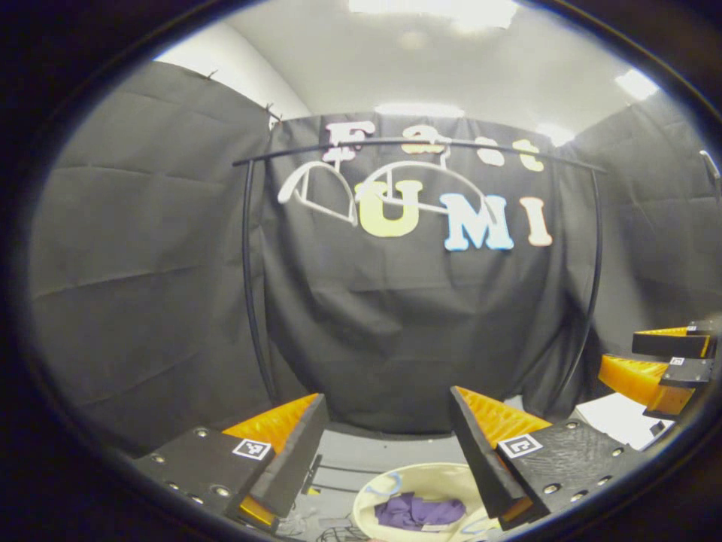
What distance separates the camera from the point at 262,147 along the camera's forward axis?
3.687 feet

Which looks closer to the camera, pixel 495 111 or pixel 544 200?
pixel 544 200

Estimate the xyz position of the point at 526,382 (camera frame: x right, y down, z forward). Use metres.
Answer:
(0.911, 0.707, 0.966)

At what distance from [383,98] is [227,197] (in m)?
2.491

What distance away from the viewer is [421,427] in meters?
0.991

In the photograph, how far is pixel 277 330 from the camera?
3.608 feet

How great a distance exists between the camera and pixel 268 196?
1124mm

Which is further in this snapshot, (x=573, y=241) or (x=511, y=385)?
(x=511, y=385)

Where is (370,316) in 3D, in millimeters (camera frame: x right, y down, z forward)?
(40, 226, 1034)

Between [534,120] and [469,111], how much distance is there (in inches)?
34.24

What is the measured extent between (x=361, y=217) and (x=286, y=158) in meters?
0.592

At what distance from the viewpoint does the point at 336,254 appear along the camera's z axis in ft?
3.536

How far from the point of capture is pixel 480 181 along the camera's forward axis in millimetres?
981

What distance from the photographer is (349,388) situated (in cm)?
105.0

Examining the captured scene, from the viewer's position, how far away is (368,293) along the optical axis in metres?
1.043

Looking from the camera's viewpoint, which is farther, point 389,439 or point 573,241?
point 389,439

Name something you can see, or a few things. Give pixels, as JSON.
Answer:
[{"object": "cream laundry hamper", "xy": [368, 500]}, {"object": "purple clothes", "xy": [419, 512]}, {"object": "white sheet", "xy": [612, 418]}]

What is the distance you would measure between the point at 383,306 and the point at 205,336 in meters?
0.778
